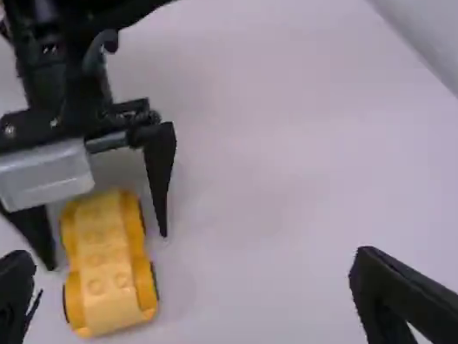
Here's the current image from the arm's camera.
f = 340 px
The car has a width of 52 millimeters.
Based on the photo, the length of the car is estimated at 89 millimeters.
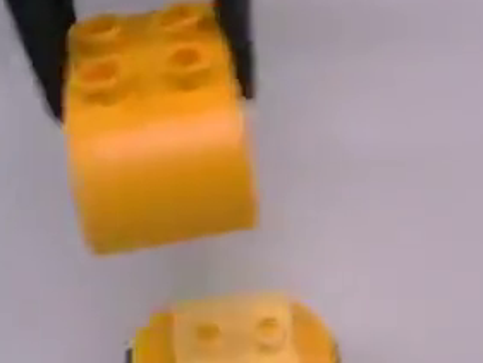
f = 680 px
The held block has a width of 31 millimeters.
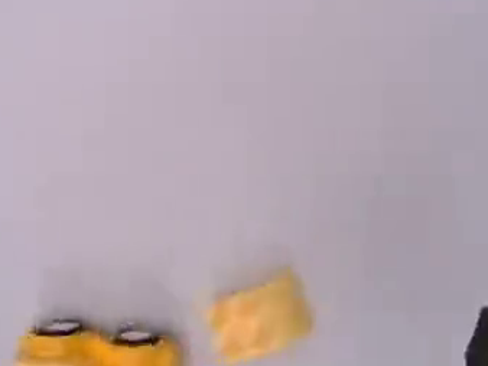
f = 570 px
The block has a width of 36 millimeters.
